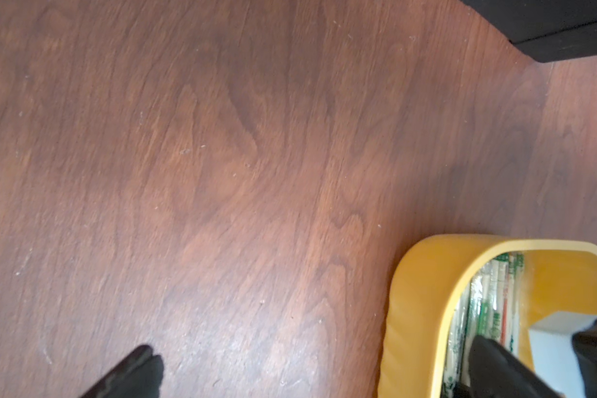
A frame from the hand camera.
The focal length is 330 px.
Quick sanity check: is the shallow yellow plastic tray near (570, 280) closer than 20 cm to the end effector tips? No
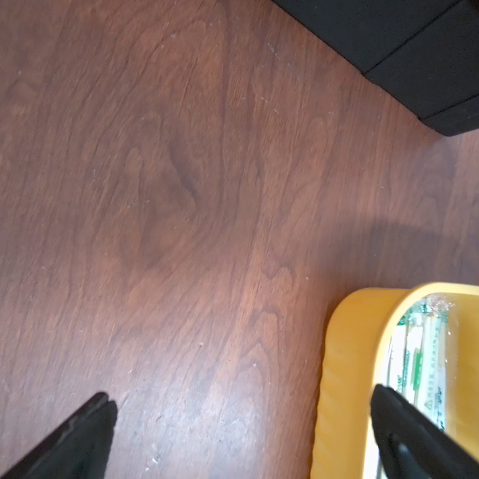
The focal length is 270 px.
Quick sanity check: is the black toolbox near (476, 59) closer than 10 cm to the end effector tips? No
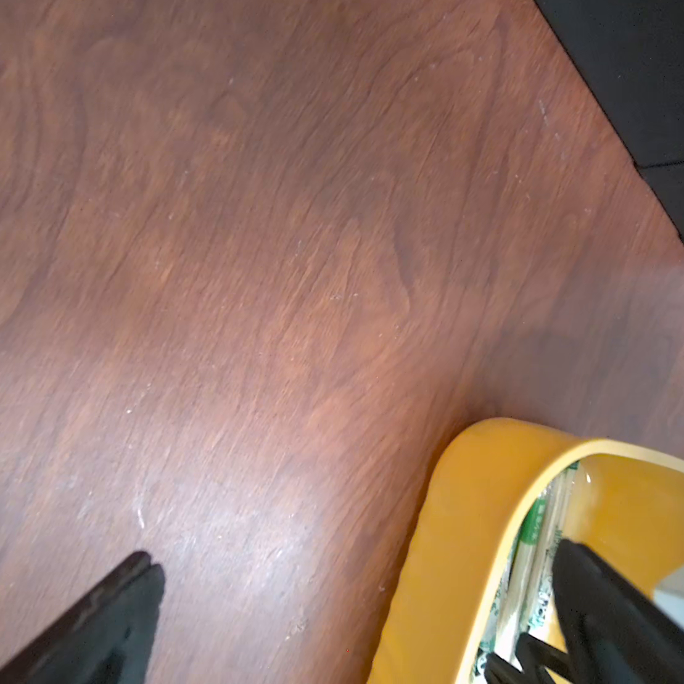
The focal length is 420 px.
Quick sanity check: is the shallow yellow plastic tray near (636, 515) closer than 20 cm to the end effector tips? No
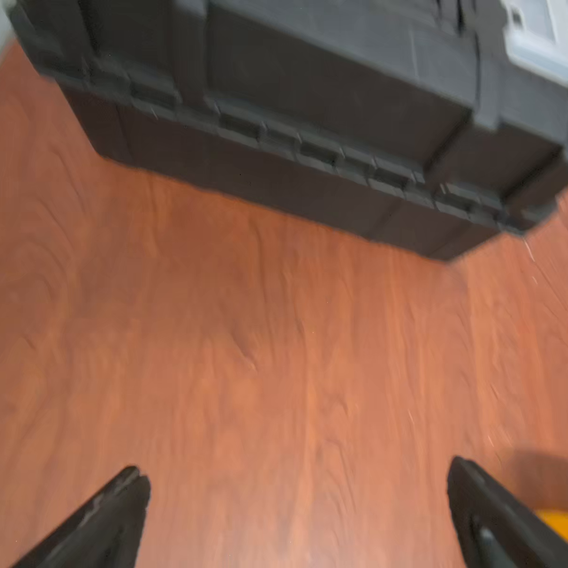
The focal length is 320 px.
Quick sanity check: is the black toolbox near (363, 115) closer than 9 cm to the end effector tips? No
